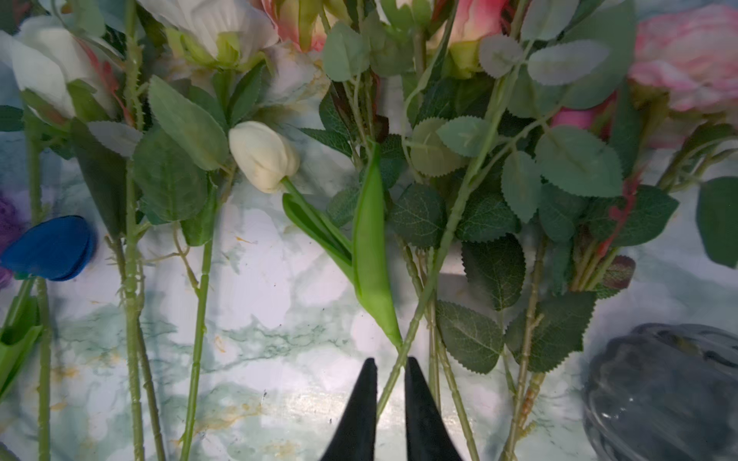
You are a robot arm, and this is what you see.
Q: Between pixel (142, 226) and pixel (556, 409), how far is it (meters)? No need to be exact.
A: 0.29 metres
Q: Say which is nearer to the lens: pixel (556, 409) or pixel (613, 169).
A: pixel (613, 169)
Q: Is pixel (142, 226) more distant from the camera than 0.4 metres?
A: no
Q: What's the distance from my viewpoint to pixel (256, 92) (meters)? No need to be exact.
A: 0.18 metres
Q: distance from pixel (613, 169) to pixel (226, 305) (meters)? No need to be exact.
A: 0.24 metres
